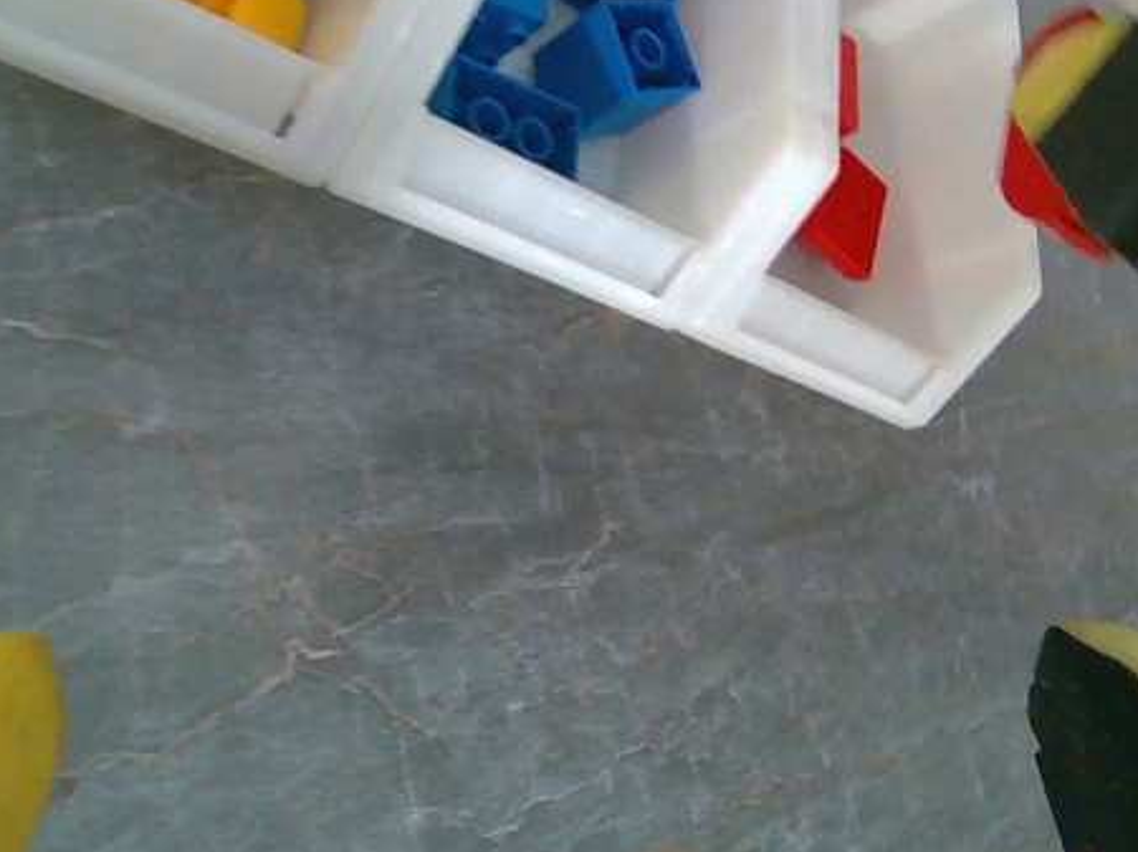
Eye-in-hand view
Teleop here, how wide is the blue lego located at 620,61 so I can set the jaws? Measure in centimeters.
I'd put it at 4.5 cm.
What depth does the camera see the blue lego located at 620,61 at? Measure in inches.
Roughly 11.8 in from the viewpoint.
